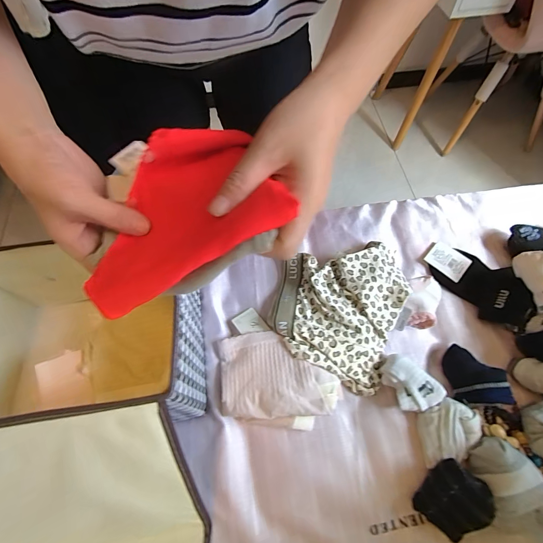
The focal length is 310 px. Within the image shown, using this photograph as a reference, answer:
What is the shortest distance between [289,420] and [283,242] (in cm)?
28.8

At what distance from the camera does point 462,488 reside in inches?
12.65

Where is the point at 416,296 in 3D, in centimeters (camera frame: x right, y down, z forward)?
(21.4, 3.7, 44.2)

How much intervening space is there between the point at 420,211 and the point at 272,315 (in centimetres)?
33.3

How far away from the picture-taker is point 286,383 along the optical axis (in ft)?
1.301

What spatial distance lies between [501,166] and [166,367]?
1.467 meters

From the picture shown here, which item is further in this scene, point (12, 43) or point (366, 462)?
point (366, 462)

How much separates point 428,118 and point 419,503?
145.8 cm

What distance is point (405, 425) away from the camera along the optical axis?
15.49 inches

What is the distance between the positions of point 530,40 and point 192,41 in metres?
1.116

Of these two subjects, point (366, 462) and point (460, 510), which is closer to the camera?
point (460, 510)

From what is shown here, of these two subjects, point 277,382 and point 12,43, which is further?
point 277,382

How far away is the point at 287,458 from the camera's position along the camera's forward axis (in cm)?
38.9

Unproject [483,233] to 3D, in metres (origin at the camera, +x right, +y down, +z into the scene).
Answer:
(0.364, -0.064, 0.510)

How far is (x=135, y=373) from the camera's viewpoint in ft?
1.226

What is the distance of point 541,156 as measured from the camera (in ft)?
3.916

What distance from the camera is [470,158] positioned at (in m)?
1.247

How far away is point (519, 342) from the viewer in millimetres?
434

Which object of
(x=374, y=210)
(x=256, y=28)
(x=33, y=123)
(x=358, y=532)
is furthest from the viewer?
(x=374, y=210)

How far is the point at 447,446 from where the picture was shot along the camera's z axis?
362 mm

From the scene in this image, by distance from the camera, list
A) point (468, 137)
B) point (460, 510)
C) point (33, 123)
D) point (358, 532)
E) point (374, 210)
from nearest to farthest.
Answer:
1. point (33, 123)
2. point (460, 510)
3. point (358, 532)
4. point (374, 210)
5. point (468, 137)

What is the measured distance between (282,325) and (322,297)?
7.0 centimetres

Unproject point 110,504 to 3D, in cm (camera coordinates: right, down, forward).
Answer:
(-16.0, 23.4, 31.4)
